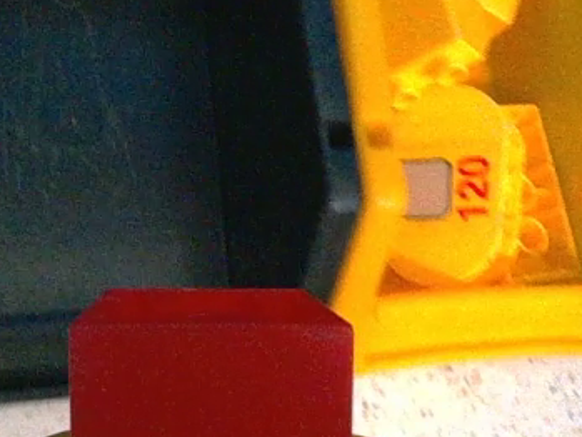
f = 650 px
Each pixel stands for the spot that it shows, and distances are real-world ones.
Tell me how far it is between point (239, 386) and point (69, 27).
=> ~180 mm
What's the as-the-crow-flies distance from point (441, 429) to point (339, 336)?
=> ~179 mm
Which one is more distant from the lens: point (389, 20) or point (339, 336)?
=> Point (389, 20)
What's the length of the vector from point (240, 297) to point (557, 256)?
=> ~181 mm
